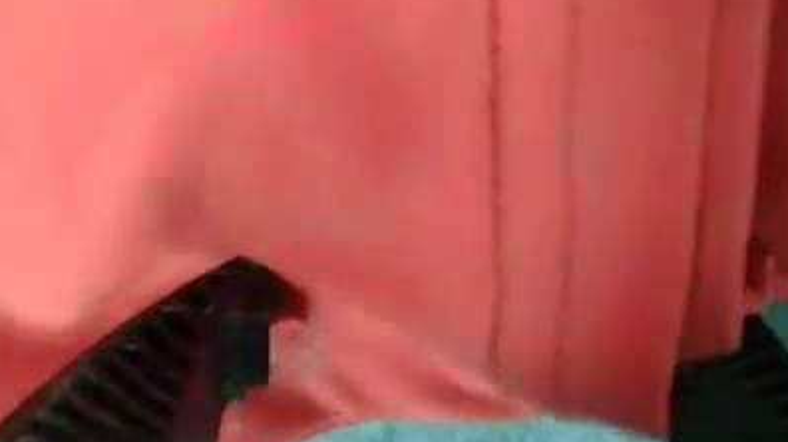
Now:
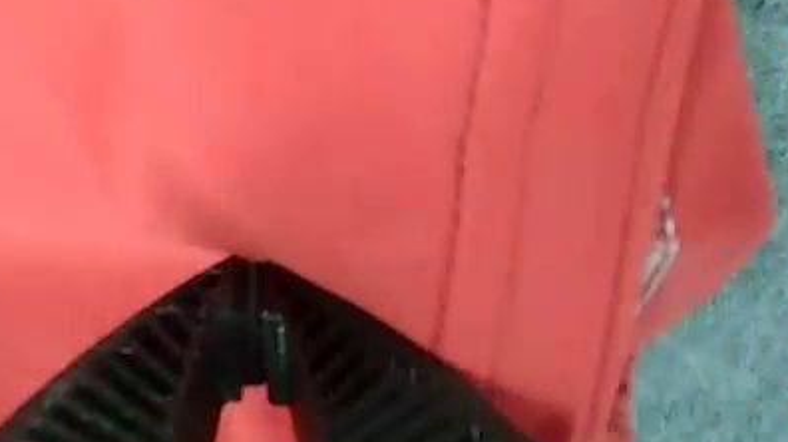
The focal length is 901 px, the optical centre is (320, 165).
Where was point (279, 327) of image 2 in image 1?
moved
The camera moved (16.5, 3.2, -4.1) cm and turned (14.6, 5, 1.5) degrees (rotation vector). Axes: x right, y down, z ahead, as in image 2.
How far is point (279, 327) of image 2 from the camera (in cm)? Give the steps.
Same point in image 1: it moved, so can't triangulate
Depth ≈ 12.1 cm
